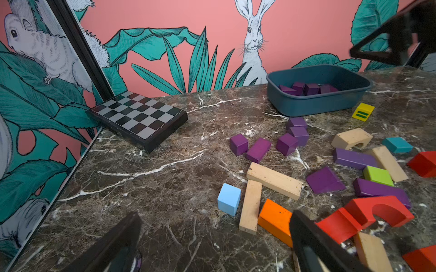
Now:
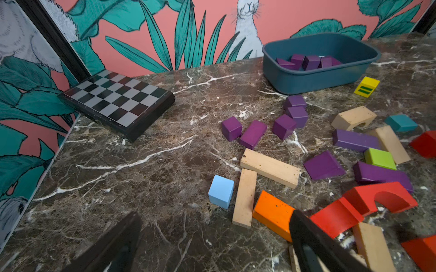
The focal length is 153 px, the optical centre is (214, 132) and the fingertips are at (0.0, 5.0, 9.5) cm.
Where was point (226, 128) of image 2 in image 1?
[234, 143]
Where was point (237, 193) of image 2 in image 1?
[244, 202]
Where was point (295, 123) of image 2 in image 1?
[297, 141]
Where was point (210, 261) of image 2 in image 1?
[218, 263]
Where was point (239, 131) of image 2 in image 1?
[246, 147]
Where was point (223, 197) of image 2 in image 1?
[230, 202]
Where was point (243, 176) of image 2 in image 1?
[249, 186]
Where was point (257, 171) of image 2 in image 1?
[262, 182]
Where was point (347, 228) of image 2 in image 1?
[348, 238]
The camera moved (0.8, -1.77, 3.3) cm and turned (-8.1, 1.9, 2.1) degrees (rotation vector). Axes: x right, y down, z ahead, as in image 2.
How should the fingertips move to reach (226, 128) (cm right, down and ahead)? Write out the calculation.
Match in image 1: (234, 143)
Lens distortion: small
Without the rotation = (234, 143) rotated by (8.1, -1.9, -2.1) degrees = (229, 121)
Shift in y = 121 - 128 = -7 px, too small to triangulate
Estimated depth ≈ 28.5 cm
Right of the camera ≈ 2.3 cm
Down from the camera ≈ -0.6 cm
From the fingertips = (right, down, depth) - fingertips = (2.3, -0.6, 28.5) - (0.0, 5.0, 9.5) = (2.3, -5.6, 19.0) cm
Would the fingertips close on that exact spot? no
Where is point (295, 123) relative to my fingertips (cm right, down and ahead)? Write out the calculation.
Match in image 1: (297, 141)
Lens distortion: small
Without the rotation = (297, 141) rotated by (8.1, -1.9, -2.1) degrees = (291, 116)
Shift in y = 116 - 123 = -7 px, too small to triangulate
Estimated depth ≈ 27.9 cm
Right of the camera ≈ 14.9 cm
Down from the camera ≈ -1.4 cm
From the fingertips = (right, down, depth) - fingertips = (14.9, -1.4, 27.9) - (0.0, 5.0, 9.5) = (14.9, -6.4, 18.4) cm
Would the fingertips close on that exact spot? no
